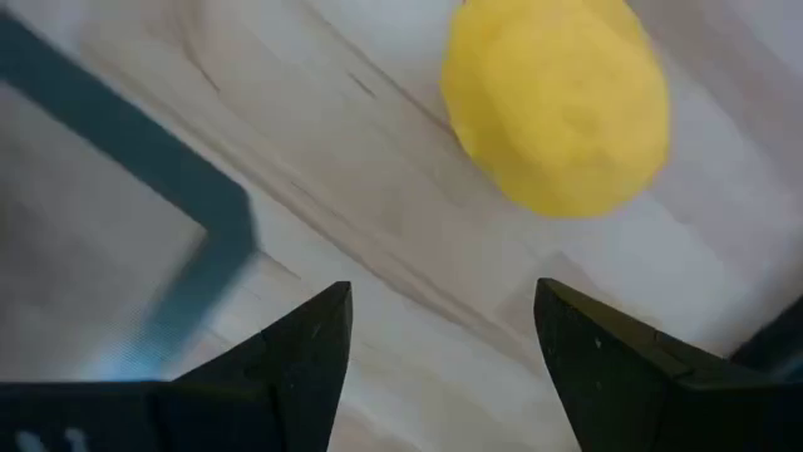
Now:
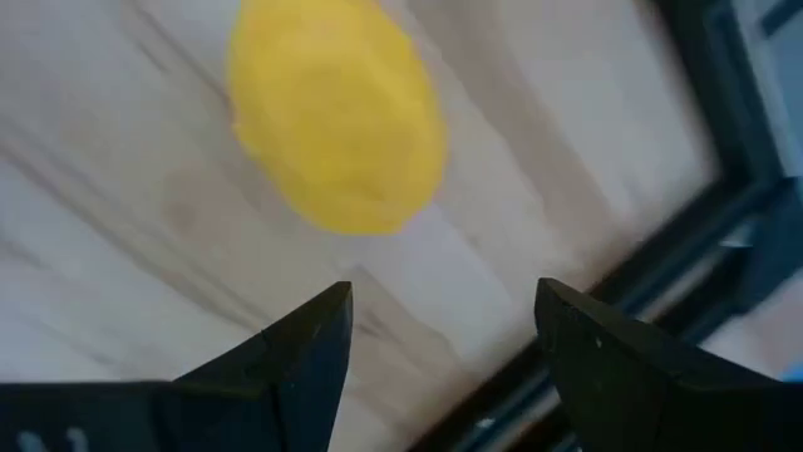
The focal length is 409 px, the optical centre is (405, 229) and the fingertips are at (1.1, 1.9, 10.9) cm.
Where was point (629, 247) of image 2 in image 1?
out of view
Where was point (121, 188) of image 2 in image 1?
[337, 198]
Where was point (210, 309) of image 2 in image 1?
[418, 302]
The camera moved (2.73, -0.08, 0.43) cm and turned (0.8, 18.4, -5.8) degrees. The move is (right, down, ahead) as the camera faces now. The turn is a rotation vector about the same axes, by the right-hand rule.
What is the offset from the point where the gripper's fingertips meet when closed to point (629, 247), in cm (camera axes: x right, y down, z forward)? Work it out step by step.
In image 1: out of view, so can't triangulate
Depth by eye ≈ 23.7 cm
Right of the camera = (x − centre x) × depth ÷ focal length = (629 − 405) × 23.7 ÷ 409 = 13.0 cm
Down from the camera = (y − centre y) × depth ÷ focal length = (247 − 229) × 23.7 ÷ 409 = 1.0 cm
From the fingertips = (right, down, depth) − fingertips = (13.0, 1.0, 23.7) − (1.1, 1.9, 10.9) = (11.9, -0.9, 12.8) cm
Between the fingers? no
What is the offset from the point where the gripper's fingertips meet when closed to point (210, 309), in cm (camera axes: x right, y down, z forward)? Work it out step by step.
In image 1: (418, 302)
Lens distortion: small
With the camera's turn undone = (418, 302) rotated by (-0.8, -18.4, 5.8) degrees = (275, 306)
Disparity in x = 275 − 210 = 65 px
Pixels from centre = 275 − 405 = -130 px
Depth = (focal length × move right − pixels from centre × move ahead) ÷ disparity = (409 × 2.73 − (-130) × 0.43) ÷ 65 = (1116.57 − (-55.9)) ÷ 65 = 1172.47 ÷ 65 = 18.0 cm
Right of the camera = (x − centre x) × depth ÷ focal length = (210 − 405) × 18.0 ÷ 409 = -8.6 cm
Down from the camera = (y − centre y) × depth ÷ focal length = (309 − 229) × 18.0 ÷ 409 = 3.5 cm
From the fingertips = (right, down, depth) − fingertips = (-8.6, 3.5, 18.0) − (1.1, 1.9, 10.9) = (-9.7, 1.6, 7.1) cm
Between the fingers? no
